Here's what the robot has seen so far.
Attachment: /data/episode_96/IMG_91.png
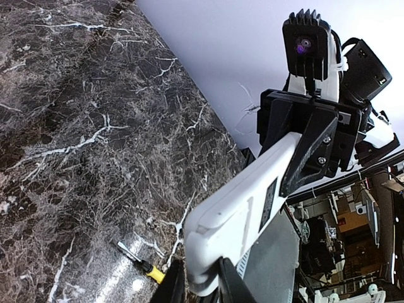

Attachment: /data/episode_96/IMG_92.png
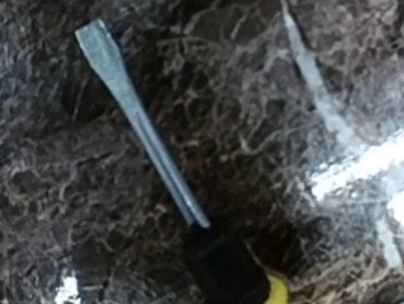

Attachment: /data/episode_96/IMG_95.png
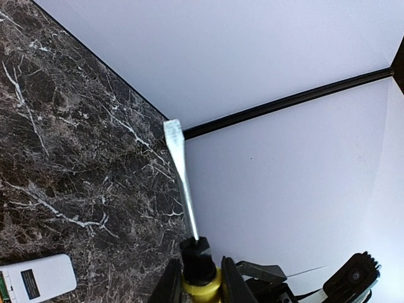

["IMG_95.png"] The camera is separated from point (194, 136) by 902 mm.
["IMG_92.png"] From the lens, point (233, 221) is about 118 mm away.
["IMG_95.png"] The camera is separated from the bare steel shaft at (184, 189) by 83 mm.
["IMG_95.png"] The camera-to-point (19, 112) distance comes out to 242 mm.
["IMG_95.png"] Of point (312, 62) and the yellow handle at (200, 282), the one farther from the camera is point (312, 62).
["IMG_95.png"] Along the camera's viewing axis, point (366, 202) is 544 mm out.
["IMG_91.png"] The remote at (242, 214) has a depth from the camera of 96 mm.
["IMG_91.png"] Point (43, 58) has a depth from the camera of 277 mm.
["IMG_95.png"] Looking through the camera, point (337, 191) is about 604 mm away.
